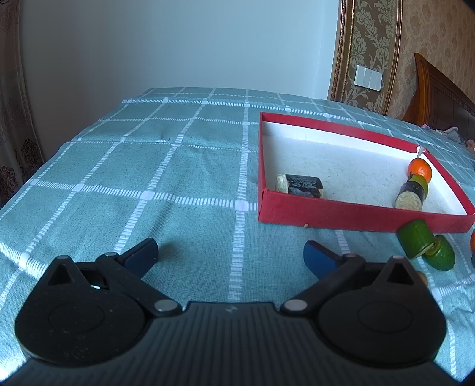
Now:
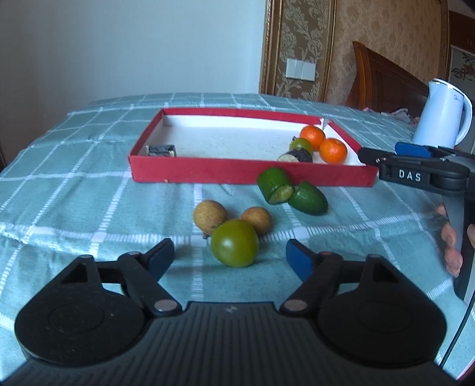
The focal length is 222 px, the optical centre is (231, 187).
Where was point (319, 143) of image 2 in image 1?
[429, 180]
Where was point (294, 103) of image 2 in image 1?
[372, 117]
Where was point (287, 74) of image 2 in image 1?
[356, 82]
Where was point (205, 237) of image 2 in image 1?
hidden
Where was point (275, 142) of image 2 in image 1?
[386, 172]
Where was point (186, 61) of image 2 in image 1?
[254, 55]
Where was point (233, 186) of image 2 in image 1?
[373, 235]
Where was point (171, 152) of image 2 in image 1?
[320, 190]
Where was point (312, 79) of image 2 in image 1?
[378, 89]
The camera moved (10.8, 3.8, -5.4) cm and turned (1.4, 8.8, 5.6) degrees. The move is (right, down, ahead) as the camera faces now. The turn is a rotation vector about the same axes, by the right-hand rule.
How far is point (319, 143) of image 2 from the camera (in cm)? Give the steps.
Same point in image 1: (429, 180)
Lens distortion: too large to triangulate
Depth ≈ 32.5 cm
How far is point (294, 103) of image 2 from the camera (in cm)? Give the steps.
Same point in image 1: (372, 117)
Lens distortion: too large to triangulate
Depth ≈ 63.8 cm
